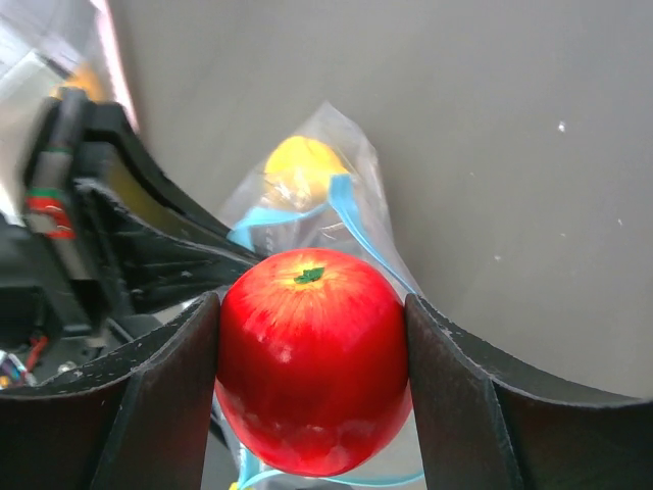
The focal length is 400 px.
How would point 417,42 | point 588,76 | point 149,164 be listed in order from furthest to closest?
point 417,42 → point 588,76 → point 149,164

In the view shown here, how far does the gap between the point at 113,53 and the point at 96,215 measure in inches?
14.12

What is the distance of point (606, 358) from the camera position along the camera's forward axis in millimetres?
250

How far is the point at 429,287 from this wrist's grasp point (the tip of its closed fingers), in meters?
0.166

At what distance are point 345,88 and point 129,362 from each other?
0.320 metres

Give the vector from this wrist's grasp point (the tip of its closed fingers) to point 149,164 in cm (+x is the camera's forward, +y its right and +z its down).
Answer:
(3.8, -7.9, -5.9)

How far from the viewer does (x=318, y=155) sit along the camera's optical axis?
30.9cm

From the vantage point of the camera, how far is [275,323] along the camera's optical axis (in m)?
0.120

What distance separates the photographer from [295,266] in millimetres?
140

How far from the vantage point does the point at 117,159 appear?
16.1 cm

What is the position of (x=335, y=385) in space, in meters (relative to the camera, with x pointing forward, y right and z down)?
(0.115, 0.003, 0.039)

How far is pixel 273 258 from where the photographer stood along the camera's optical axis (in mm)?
149

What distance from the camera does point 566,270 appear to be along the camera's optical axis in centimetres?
26.7

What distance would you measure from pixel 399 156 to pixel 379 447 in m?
0.242

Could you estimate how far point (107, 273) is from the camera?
18.1cm

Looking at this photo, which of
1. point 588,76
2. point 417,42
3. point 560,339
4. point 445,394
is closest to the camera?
point 445,394

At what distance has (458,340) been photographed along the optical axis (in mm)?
99

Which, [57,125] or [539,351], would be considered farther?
[539,351]

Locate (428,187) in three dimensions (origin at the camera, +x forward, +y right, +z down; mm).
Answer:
(310, 79, -47)

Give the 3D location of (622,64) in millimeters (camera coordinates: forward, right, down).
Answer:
(282, 212, -131)

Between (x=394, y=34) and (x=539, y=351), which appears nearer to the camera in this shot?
(x=539, y=351)

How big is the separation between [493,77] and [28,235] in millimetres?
320

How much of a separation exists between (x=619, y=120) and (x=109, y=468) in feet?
1.124

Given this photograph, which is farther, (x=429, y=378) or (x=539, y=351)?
(x=539, y=351)

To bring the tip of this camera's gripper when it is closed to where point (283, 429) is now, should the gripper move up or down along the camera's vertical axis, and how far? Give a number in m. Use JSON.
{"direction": "down", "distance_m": 0.033}

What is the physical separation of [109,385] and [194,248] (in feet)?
0.444

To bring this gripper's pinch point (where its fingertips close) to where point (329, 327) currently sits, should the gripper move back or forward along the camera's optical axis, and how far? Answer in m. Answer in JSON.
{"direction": "back", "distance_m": 0.029}
